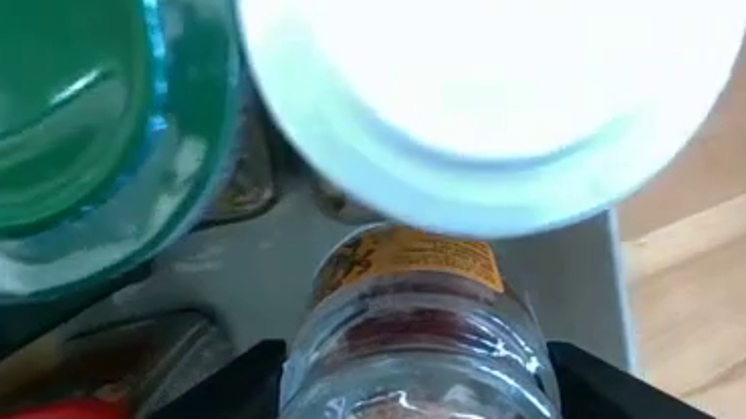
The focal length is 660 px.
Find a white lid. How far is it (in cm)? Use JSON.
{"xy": [494, 29], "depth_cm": 5.6}
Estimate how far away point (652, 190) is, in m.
0.17
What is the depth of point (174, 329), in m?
0.17
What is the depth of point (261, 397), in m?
0.08
